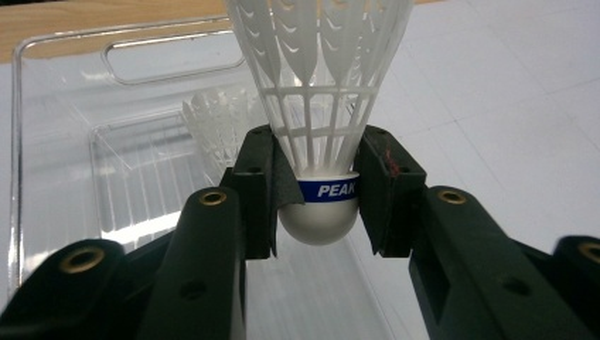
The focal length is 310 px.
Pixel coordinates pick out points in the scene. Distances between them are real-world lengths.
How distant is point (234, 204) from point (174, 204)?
151mm

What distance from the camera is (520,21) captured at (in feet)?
1.176

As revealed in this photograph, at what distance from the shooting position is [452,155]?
0.258 metres

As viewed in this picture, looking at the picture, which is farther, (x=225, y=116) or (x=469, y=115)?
(x=469, y=115)

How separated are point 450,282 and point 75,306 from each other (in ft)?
0.220

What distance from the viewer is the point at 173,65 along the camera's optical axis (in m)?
0.261

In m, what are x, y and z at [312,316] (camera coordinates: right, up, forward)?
(0.007, -0.089, 0.187)

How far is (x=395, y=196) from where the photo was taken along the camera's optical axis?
0.264ft

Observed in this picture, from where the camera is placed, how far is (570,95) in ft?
1.027

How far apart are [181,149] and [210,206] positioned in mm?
169

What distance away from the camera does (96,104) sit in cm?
23.4

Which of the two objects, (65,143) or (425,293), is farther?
(65,143)

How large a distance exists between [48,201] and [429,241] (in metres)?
0.230

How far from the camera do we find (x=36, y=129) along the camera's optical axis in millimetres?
219

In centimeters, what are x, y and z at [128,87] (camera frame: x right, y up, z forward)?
(-13.8, 6.7, 24.5)

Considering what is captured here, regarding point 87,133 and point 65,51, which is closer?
point 87,133

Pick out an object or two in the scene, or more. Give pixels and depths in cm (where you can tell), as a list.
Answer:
- white plastic shuttlecock [321,106]
- tray [64,142]: 21.7 cm

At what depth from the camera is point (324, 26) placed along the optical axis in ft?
0.225
